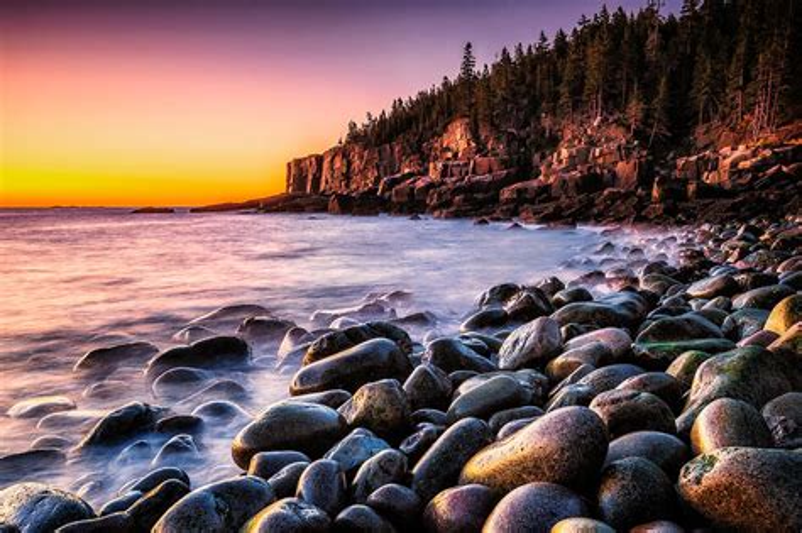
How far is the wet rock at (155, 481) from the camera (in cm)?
300.0
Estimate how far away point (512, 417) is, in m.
3.16
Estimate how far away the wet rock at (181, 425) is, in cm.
407.4
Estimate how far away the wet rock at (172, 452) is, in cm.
370.1
